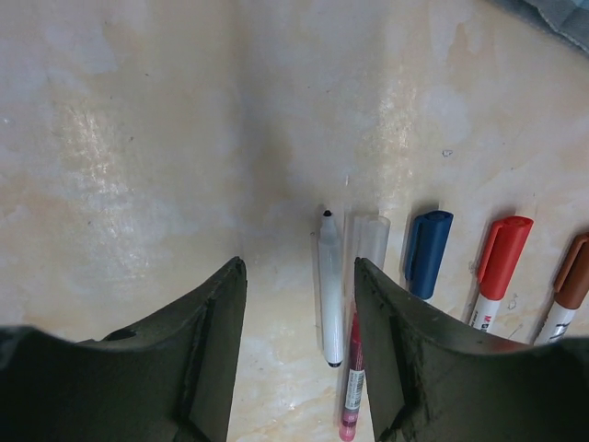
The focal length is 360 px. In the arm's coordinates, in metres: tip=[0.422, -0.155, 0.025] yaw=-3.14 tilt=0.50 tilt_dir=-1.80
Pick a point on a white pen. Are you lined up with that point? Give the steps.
White pen: pixel (329, 246)
Where the gripper would land: (299, 259)
Offset right in the picture ≈ 0.013 m
Offset up in the picture ≈ 0.006 m
Picture right, in the arm's axes = (cos(yaw), sin(yaw)) = (cos(-3.14), sin(-3.14)) = (-1.000, -0.002)
Picture up, in the arm's axes = (-sin(yaw), cos(yaw)) = (0.002, -1.000)
Move = offset right × picture right + offset up × picture up = 0.013 × (-1.000, -0.002) + 0.006 × (0.002, -1.000) = (-0.013, -0.006) m
Target = tip + move = (0.422, -0.155) + (-0.013, -0.006) = (0.409, -0.161) m
Distance to move = √((-0.013)² + (-0.006)²) = 0.014 m
Lined up (within 0.02 m)? 0.014 < 0.02, so yes
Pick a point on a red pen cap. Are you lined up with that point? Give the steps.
Red pen cap: pixel (508, 235)
Where the gripper would land: (299, 259)
Offset right in the picture ≈ 0.091 m
Offset up in the picture ≈ 0.009 m
Picture right, in the arm's axes = (cos(yaw), sin(yaw)) = (cos(-3.14), sin(-3.14)) = (-1.000, -0.002)
Picture up, in the arm's axes = (-sin(yaw), cos(yaw)) = (0.002, -1.000)
Move = offset right × picture right + offset up × picture up = 0.091 × (-1.000, -0.002) + 0.009 × (0.002, -1.000) = (-0.091, -0.009) m
Target = tip + move = (0.422, -0.155) + (-0.091, -0.009) = (0.331, -0.164) m
Distance to move = √((-0.091)² + (-0.009)²) = 0.091 m
Lined up (within 0.02 m)? 0.091 ≥ 0.02, so no
